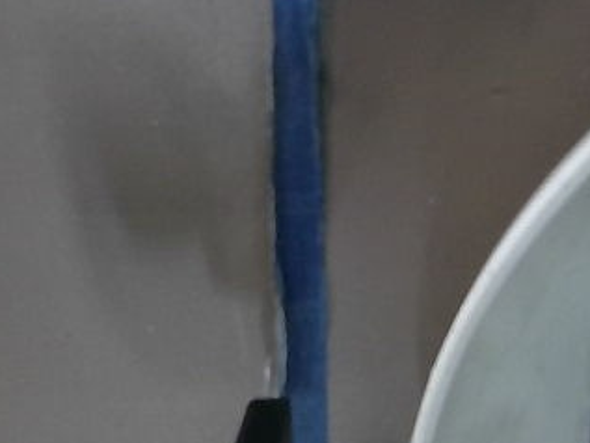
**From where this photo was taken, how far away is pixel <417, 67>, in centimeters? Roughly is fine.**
14 centimeters

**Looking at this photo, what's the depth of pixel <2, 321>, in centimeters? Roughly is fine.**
16 centimeters

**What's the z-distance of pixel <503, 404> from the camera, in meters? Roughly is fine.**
0.15 meters

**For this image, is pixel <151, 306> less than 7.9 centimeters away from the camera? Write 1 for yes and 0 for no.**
0

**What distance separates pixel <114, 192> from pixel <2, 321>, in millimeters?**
33 millimeters

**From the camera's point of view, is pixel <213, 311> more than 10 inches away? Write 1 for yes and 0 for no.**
0

